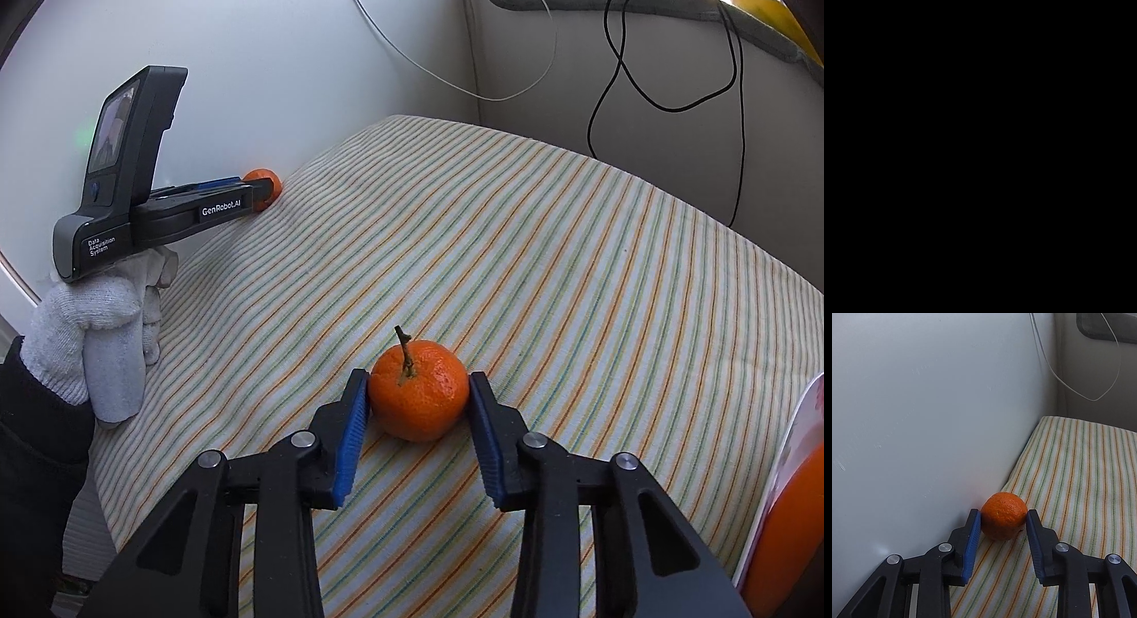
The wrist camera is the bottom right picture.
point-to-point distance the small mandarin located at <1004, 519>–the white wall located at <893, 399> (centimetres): 9.4
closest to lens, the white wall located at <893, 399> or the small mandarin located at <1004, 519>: white wall
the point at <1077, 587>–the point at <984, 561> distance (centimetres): 8.1
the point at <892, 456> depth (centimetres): 6.5
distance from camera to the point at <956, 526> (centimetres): 11.5
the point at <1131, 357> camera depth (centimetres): 21.5
